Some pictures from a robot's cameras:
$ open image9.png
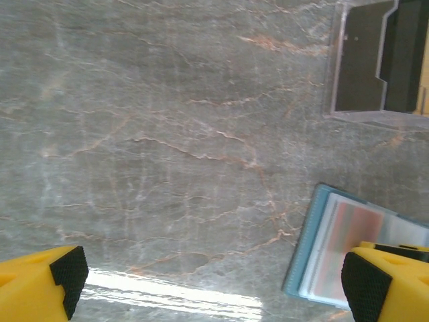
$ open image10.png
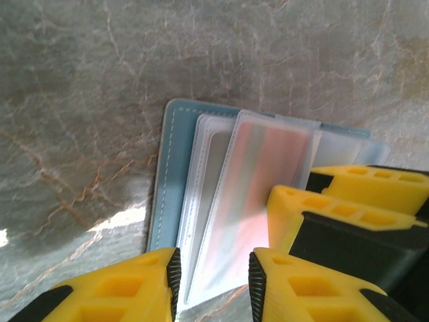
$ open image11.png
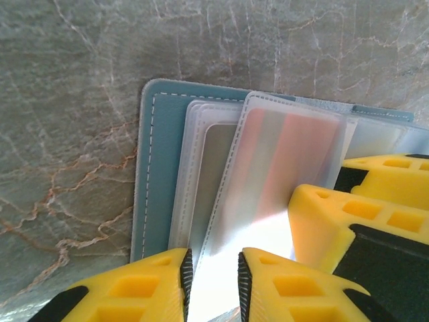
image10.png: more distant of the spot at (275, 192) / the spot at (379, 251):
The spot at (275, 192).
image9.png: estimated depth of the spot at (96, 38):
18cm.
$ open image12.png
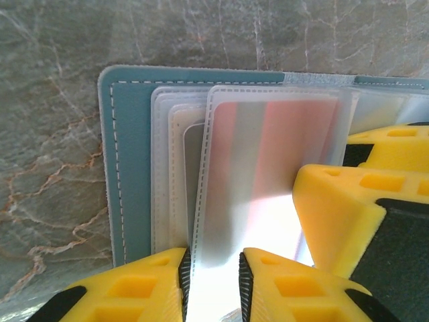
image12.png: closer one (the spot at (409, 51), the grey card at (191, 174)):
The grey card at (191, 174).
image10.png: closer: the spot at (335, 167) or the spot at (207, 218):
The spot at (207, 218).
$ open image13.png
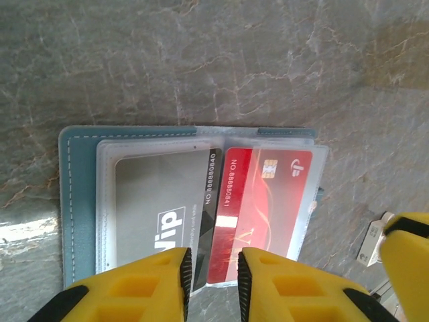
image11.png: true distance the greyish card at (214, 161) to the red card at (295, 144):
4cm.
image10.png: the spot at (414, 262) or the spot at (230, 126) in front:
The spot at (414, 262).
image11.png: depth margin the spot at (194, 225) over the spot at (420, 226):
2cm.
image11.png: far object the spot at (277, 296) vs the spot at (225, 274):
The spot at (225, 274).
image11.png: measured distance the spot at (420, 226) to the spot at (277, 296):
5cm.
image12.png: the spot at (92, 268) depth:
9cm.
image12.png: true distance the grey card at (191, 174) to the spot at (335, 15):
8cm.
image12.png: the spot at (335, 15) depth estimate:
9cm.
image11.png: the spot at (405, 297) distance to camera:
7cm.
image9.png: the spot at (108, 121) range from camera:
19cm.
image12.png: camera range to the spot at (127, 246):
9cm.
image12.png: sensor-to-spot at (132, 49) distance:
7cm.
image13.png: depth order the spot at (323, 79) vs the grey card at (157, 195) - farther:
The spot at (323, 79).
